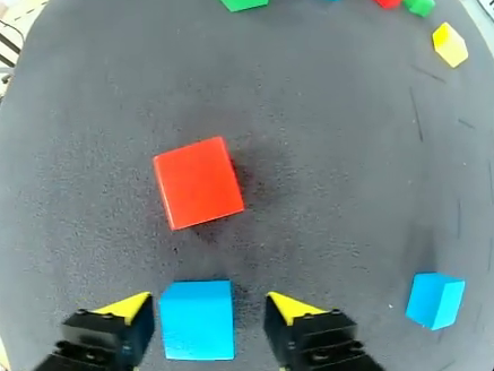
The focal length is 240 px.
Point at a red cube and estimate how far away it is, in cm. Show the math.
Location: (199, 182)
Endpoints: (186, 146), (209, 221)
Size in the image = sqrt((209 - 186)^2 + (221 - 146)^2) = 78 px
Real size ≈ 2.9 cm
Distance from the camera = focal length * real size / size in the image = 240 * 2.9 / 78 = 8.9 cm
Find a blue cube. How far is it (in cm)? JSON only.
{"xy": [197, 320], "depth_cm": 8.4}
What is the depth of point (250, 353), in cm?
11.4
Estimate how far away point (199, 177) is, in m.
0.086
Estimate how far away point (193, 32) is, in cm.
11.9
